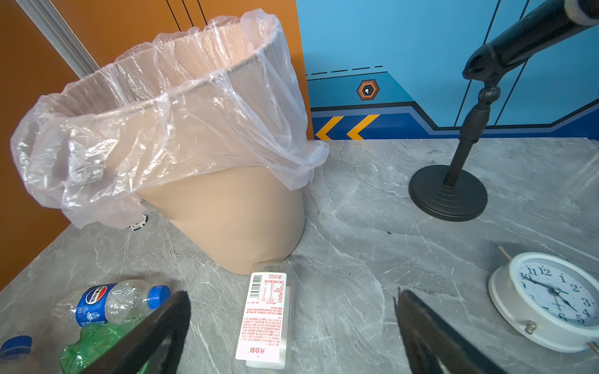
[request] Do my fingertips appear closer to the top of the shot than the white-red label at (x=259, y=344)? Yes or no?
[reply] Yes.
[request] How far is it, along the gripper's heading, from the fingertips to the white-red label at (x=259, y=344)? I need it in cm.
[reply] Roughly 7.6 centimeters.
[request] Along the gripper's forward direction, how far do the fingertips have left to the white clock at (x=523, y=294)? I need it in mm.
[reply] About 84 millimeters, forward only.
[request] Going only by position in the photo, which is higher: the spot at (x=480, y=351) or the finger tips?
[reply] The finger tips are higher in the photo.
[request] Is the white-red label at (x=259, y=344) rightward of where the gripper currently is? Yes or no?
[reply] No.
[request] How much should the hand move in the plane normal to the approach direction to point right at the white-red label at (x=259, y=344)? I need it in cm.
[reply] Move 3.6 centimeters left and 18.0 centimeters down.
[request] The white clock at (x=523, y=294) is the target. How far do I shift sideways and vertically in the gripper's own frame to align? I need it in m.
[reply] Shift 0.247 meters right and 0.113 meters down.
